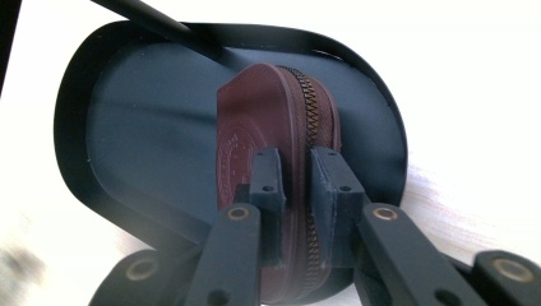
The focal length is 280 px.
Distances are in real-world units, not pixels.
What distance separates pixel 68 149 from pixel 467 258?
31.6 cm

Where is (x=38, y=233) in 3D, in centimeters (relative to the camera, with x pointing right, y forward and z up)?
(-25.6, 30.4, -9.0)

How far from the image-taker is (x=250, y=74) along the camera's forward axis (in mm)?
137

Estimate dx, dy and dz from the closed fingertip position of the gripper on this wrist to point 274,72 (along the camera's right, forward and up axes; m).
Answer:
(-0.007, 0.009, 0.042)

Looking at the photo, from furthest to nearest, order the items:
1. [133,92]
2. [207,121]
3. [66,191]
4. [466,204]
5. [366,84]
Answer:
[66,191], [133,92], [207,121], [366,84], [466,204]

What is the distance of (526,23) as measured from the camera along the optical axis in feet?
0.425

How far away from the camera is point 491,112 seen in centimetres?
13.3

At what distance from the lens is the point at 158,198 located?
0.226 meters

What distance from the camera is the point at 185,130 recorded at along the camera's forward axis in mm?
216

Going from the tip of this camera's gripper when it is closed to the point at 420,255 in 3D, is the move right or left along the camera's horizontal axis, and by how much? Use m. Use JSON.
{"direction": "right", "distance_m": 0.021}

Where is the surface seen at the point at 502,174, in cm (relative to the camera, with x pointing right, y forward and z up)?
(10.9, 12.9, -1.0)

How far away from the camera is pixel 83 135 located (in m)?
0.273

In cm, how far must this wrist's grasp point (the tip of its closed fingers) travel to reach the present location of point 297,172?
0.6

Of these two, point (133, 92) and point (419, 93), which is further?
point (133, 92)

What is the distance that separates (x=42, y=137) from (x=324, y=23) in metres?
0.333

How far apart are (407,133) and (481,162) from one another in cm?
3.6

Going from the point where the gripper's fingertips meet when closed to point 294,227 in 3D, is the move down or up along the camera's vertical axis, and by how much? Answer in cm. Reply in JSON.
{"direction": "down", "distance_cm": 2.1}

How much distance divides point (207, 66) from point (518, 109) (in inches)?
7.42

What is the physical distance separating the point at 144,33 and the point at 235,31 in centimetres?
10.9

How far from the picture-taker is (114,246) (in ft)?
0.811

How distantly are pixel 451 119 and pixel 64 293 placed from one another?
1.194 ft

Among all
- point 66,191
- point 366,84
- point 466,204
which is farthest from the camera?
point 66,191

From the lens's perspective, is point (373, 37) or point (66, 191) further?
point (66, 191)

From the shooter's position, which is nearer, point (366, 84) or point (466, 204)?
point (466, 204)

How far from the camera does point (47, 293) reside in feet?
0.948

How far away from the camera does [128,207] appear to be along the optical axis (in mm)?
243

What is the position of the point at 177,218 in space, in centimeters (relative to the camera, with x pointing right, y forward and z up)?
(-7.1, 21.5, -5.1)
